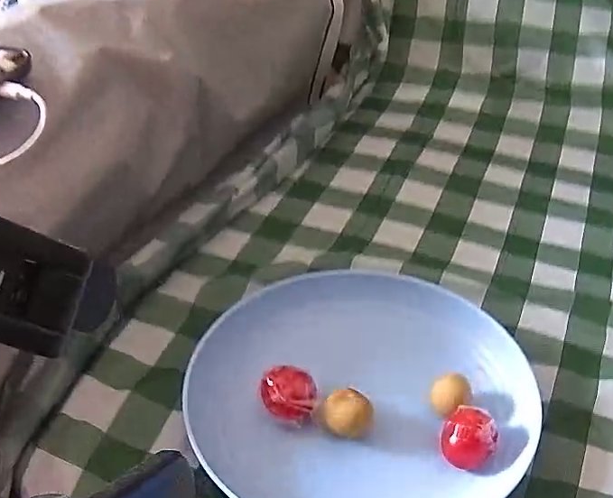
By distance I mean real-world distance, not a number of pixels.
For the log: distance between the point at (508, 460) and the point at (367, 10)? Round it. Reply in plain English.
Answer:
Somewhere around 50 centimeters.
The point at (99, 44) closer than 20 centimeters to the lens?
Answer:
No
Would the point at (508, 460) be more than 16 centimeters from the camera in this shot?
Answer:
Yes
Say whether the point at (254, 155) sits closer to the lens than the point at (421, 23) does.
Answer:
Yes
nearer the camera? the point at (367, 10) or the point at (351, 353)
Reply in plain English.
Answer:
The point at (351, 353) sits closer.
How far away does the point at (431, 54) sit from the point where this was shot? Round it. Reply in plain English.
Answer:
It's about 70 centimeters away.
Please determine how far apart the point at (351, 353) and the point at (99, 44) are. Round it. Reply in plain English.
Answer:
They're about 27 centimeters apart.
